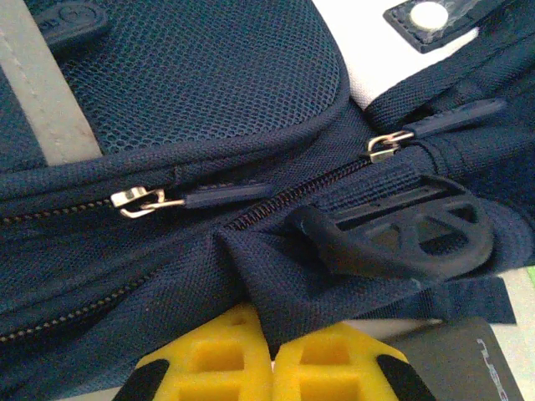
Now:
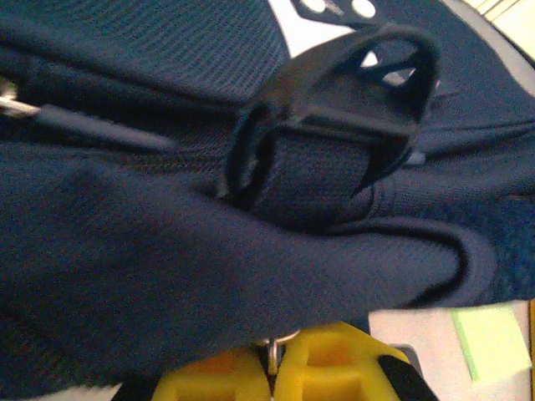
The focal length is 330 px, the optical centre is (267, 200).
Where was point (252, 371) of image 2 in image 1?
on the gripper
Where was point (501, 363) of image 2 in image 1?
out of view
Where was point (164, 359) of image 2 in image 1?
on the gripper
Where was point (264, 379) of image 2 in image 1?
on the gripper
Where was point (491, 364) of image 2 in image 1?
out of view
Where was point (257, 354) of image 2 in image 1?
on the gripper
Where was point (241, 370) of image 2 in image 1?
on the gripper
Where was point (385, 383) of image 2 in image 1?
on the gripper
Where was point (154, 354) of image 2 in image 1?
on the gripper
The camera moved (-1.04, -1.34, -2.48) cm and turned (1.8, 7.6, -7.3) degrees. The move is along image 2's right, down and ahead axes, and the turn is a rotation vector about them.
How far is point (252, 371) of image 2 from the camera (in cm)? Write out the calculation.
Same point in image 1: it moves with the camera, so can't triangulate
Depth by eye ≈ 5.9 cm
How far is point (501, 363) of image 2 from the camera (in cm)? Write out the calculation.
Same point in image 1: out of view, so can't triangulate
Depth by eye ≈ 23.8 cm
